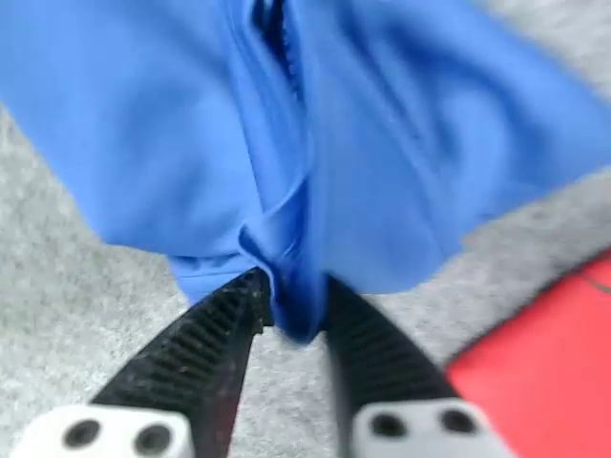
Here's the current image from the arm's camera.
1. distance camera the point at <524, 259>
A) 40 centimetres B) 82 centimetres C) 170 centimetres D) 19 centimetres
D
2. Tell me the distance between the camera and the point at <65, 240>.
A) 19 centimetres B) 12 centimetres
A
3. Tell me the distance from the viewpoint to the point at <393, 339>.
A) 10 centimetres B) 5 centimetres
A
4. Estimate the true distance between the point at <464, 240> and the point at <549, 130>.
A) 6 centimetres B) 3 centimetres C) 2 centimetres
A
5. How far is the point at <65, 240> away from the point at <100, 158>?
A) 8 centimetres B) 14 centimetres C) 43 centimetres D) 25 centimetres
A
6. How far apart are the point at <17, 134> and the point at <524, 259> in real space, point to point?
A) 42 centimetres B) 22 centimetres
B
